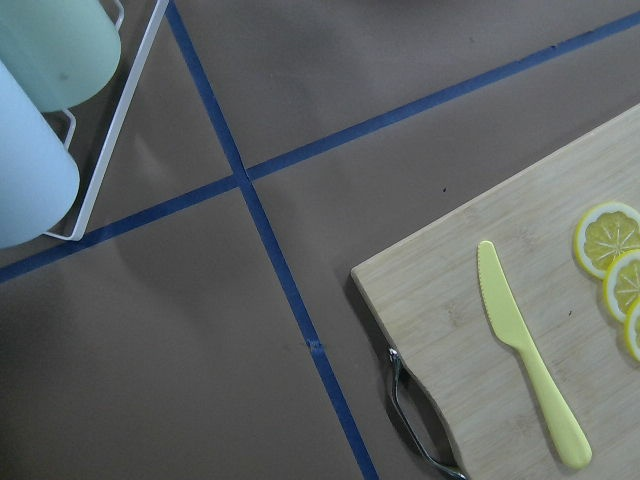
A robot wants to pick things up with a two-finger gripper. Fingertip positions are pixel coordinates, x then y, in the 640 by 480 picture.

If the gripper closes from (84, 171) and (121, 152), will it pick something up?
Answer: No

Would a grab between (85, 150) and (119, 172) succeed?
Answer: Yes

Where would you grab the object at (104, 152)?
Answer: [[83, 159], [117, 174]]

